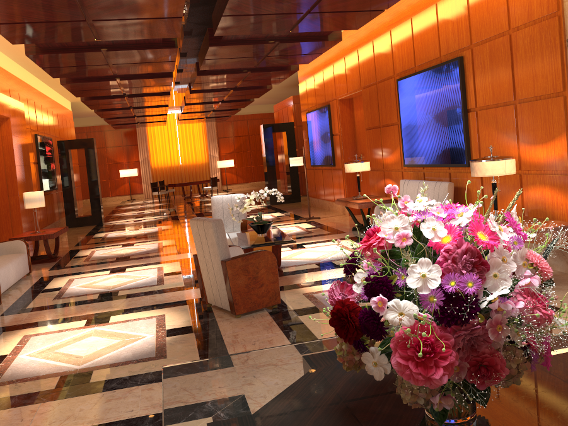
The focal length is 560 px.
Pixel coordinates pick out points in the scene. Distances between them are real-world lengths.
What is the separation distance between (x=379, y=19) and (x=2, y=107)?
23.5 ft

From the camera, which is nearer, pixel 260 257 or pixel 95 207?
pixel 260 257

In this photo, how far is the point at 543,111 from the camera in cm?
583

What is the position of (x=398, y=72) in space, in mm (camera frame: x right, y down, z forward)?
(1896, -2339, 9142)

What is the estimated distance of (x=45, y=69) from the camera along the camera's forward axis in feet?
30.0

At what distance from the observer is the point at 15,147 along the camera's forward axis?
1116 cm

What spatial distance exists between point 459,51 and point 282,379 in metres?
6.43

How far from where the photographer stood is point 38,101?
14701 mm

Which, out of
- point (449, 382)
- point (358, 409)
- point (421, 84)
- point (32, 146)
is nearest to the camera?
point (449, 382)

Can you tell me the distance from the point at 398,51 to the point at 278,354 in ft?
25.5

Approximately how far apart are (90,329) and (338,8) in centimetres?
470

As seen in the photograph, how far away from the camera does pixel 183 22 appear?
10.3 m

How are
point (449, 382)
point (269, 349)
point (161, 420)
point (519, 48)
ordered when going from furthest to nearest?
point (519, 48)
point (161, 420)
point (269, 349)
point (449, 382)

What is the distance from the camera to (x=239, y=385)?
194 cm

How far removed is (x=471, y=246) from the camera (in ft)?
4.41

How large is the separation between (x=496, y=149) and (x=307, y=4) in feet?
9.44

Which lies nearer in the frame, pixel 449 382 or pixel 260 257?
pixel 449 382

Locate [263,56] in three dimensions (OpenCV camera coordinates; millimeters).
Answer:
(-374, -2815, 9898)

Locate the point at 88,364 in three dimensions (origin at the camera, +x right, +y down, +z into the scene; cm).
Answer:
(-155, 120, 453)

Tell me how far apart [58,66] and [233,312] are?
586cm

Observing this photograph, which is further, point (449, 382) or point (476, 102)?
point (476, 102)

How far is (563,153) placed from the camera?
5629 millimetres

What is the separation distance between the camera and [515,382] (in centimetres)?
141
